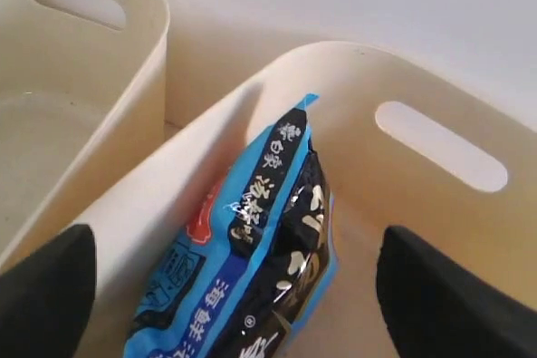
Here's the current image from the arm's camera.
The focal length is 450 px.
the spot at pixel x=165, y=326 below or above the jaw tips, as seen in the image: below
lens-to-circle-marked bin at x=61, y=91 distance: 37 centimetres
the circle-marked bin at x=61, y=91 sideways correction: 15 centimetres left
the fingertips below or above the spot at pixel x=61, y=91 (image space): below
